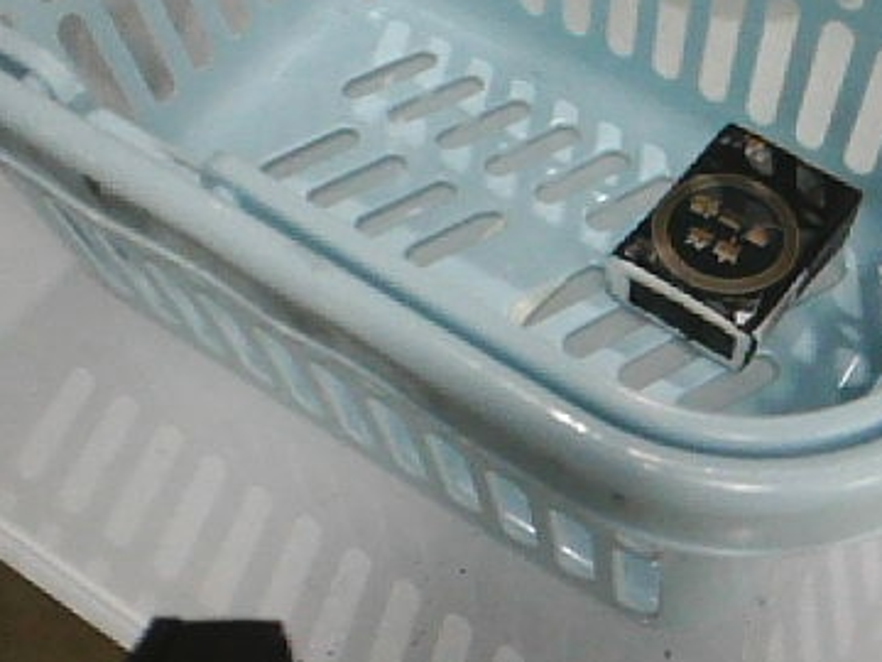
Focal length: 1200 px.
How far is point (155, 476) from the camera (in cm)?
38.2
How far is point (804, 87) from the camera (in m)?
0.388
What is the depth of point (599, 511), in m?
0.192
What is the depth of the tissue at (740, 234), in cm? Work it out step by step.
Physical span: about 7.4 cm
Opposite edges: (664, 325), (802, 160)
Span in pixels = sqrt((802 - 664)^2 + (325 - 160)^2) = 215 px
Depth = focal length * physical span / span in pixels = 1200 * 7.4 / 215 = 41.3 cm
